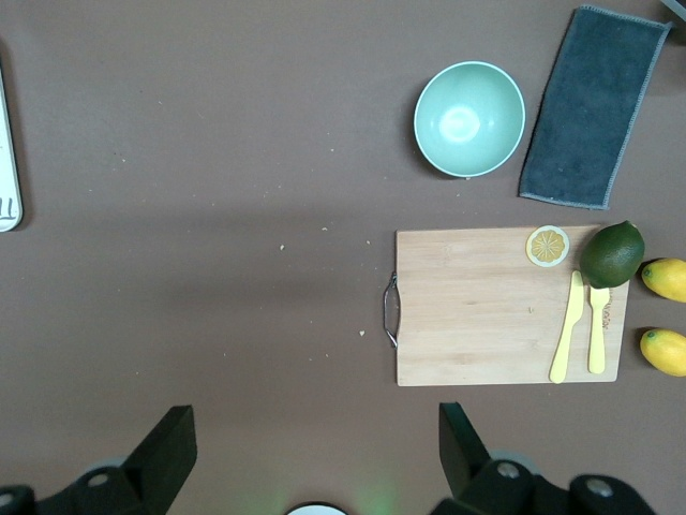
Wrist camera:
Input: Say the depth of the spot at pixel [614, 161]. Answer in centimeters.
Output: 55.0 centimetres
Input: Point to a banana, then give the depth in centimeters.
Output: Not found
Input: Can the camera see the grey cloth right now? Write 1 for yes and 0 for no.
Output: 1
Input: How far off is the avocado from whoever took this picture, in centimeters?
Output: 51.1 centimetres
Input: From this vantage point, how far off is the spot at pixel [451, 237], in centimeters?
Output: 57.0 centimetres
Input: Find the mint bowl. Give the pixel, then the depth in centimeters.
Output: [468, 117], 53.3 centimetres
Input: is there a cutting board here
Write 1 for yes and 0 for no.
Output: 1
